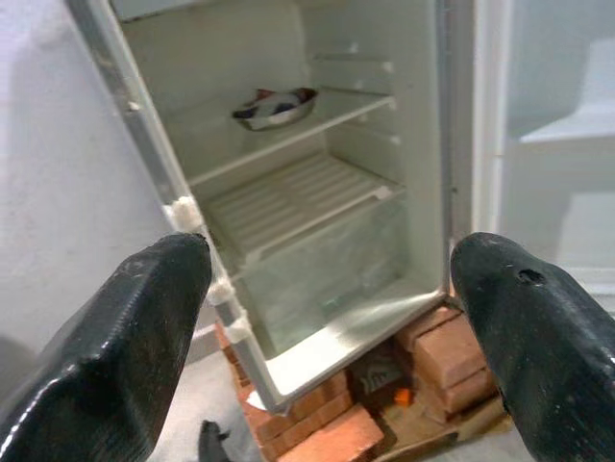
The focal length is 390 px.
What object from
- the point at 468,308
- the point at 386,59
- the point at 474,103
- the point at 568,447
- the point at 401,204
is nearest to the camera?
the point at 568,447

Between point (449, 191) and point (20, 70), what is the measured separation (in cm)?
77.1

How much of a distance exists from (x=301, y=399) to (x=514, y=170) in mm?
550

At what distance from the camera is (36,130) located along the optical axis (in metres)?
0.738

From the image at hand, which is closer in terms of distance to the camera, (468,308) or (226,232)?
(468,308)

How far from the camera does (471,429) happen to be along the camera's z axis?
795 millimetres

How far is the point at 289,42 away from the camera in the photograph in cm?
80.9

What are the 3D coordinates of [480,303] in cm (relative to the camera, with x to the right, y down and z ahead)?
(3.8, 1.6, 8.7)

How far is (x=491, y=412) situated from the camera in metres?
0.803

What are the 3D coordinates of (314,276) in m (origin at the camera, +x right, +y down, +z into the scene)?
(0.010, 0.087, 0.745)

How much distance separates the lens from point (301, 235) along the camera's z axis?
2.261 feet

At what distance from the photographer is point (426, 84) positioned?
23.46 inches

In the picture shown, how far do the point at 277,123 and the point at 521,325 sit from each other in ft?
2.019

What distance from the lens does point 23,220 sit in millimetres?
798

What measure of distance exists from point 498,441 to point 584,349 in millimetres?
914

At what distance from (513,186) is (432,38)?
0.236 m

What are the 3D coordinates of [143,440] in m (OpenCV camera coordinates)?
(-0.029, 0.036, 0.068)

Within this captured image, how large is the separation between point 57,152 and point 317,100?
21.14 inches

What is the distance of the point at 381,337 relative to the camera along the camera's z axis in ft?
2.571

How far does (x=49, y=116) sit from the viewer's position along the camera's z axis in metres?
0.738

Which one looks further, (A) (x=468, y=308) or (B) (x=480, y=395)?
(B) (x=480, y=395)

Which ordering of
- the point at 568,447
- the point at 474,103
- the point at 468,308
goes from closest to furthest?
the point at 568,447
the point at 468,308
the point at 474,103

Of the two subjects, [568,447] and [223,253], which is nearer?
[568,447]
